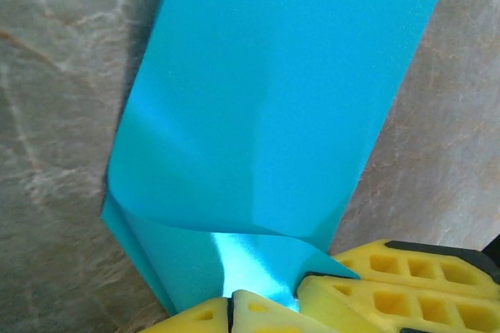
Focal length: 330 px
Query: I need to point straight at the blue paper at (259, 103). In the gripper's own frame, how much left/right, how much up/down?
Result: It's 0.2 inches right and 2.2 inches up.
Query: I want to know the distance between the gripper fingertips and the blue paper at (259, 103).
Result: Something like 2.3 inches.
